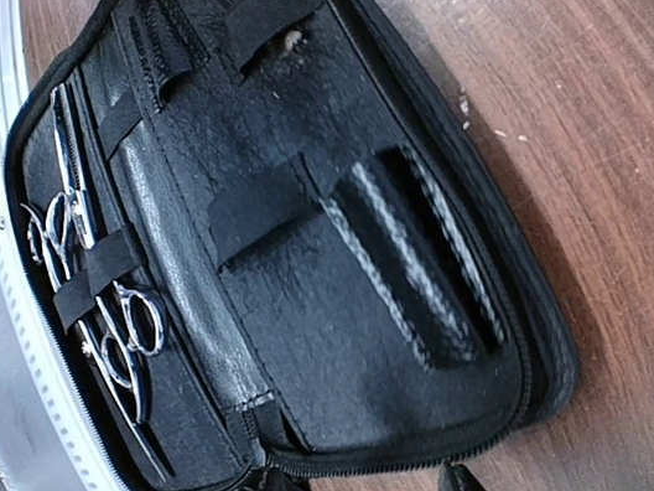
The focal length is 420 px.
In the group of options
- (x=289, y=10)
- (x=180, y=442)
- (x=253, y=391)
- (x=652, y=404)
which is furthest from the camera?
(x=180, y=442)

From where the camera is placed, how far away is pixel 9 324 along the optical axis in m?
0.27

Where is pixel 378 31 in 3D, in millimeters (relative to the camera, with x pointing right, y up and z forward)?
(13, 58, 103)

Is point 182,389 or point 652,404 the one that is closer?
point 652,404

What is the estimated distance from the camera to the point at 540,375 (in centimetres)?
9.3

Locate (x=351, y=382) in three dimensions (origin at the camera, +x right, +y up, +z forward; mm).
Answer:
(7, -39, 117)

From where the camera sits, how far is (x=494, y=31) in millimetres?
94

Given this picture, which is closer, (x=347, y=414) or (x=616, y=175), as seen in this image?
(x=616, y=175)

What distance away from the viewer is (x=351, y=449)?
12.0 cm

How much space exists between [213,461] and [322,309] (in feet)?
0.30

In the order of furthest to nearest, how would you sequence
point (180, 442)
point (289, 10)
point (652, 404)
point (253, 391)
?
point (180, 442), point (253, 391), point (289, 10), point (652, 404)

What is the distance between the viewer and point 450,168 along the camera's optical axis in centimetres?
9.8

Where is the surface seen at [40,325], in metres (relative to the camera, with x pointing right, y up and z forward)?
(-0.194, -0.051, 0.234)

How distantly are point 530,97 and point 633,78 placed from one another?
0.03m

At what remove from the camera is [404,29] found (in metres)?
0.10

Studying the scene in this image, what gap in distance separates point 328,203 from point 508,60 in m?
0.06

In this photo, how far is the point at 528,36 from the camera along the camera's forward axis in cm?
9.0

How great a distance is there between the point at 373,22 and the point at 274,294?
0.273 feet

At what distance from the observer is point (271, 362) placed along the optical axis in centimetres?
12.9

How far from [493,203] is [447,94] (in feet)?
0.10

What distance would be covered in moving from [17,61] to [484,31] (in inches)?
12.24

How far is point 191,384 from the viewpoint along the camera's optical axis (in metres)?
0.15

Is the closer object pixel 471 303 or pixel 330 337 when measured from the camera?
pixel 471 303
